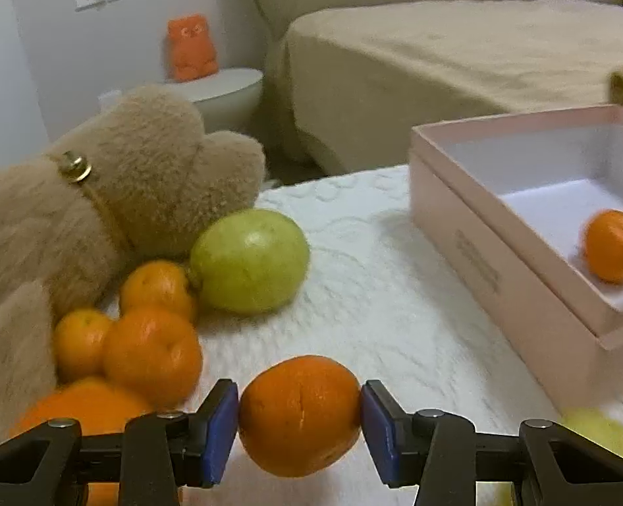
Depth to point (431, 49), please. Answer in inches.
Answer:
29.2
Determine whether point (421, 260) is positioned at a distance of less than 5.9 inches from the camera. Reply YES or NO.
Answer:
NO
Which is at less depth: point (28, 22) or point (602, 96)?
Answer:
point (602, 96)
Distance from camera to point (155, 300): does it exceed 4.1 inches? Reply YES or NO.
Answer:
YES
